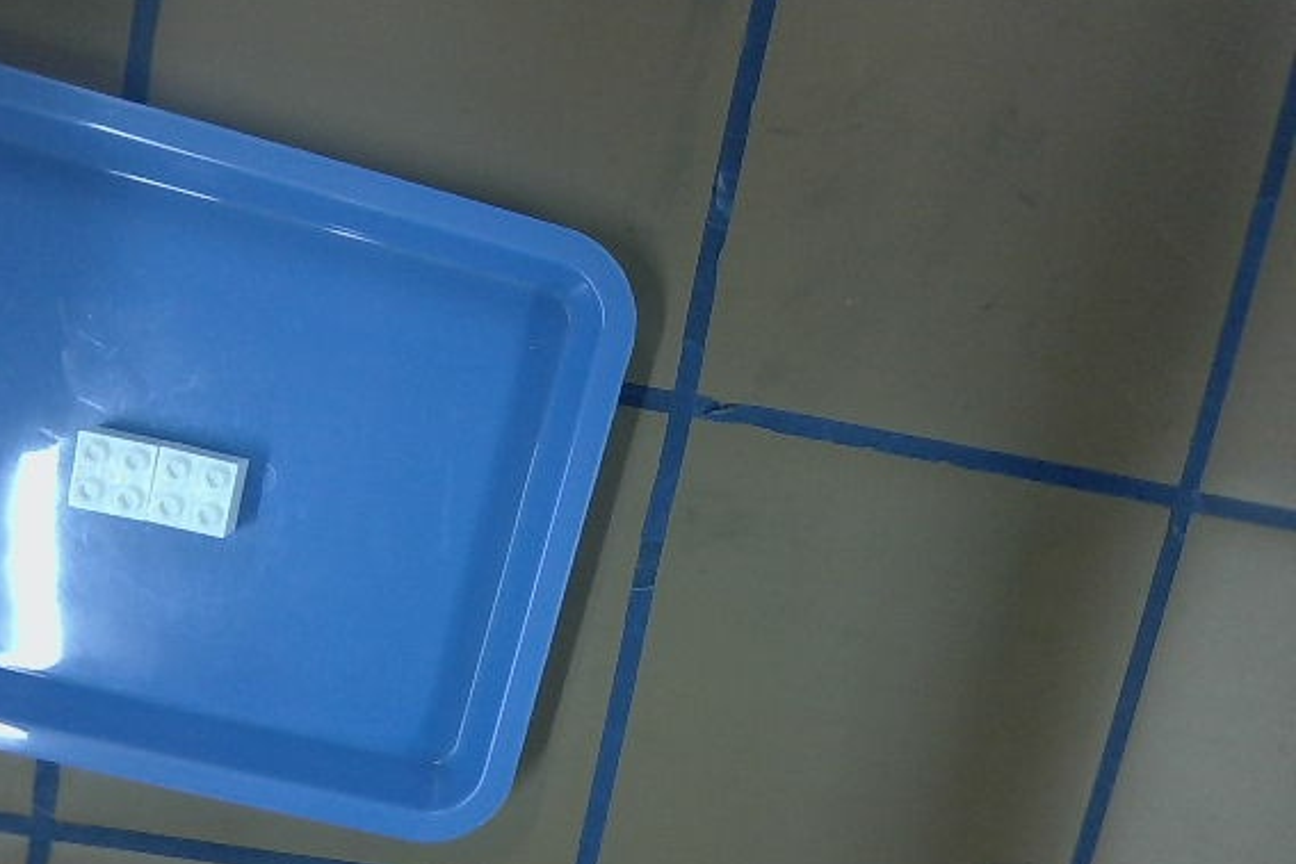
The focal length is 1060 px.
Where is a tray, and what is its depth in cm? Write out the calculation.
Location: (67, 258)
Endpoints: (77, 765), (248, 138)
Size in pixels = √((248 - 77)² + (765 - 138)²) = 650 px
Real size ≈ 26.5 cm
Depth = focal length × real size / size in pixels = 1060 × 26.5 / 650 = 43.2 cm
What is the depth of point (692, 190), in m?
0.448
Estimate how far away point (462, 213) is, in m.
0.416
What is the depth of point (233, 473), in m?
0.437
